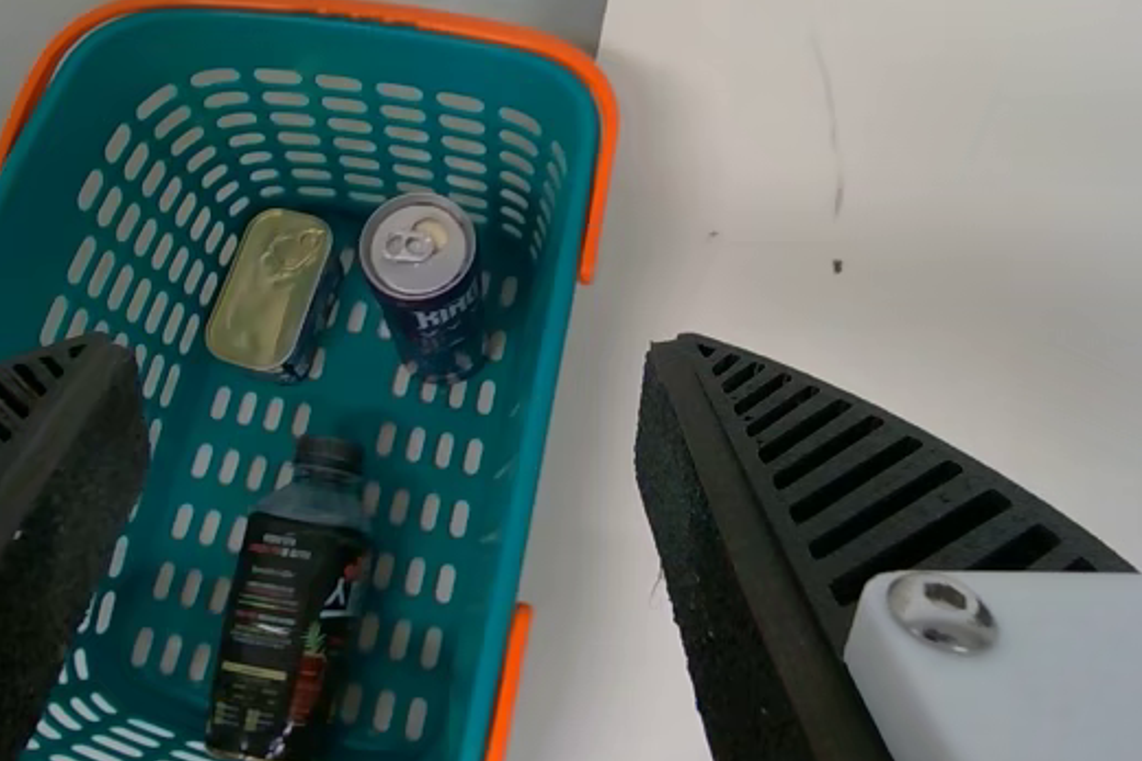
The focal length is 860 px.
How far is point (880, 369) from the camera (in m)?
0.376
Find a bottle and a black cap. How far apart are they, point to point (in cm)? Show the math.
Bottle: pixel (305, 555), depth ≈ 43.5 cm
Black cap: pixel (325, 452), depth ≈ 46.8 cm
Offset across the image ≈ 4.7 cm
Depth offset = 46.8 − 43.5 = 3.3 cm
Straight-line distance = √(offset across the image² + depth offset²) = √(4.7² + 3.3²) = 5.7 cm
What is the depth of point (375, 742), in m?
0.462
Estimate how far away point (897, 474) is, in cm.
8.5
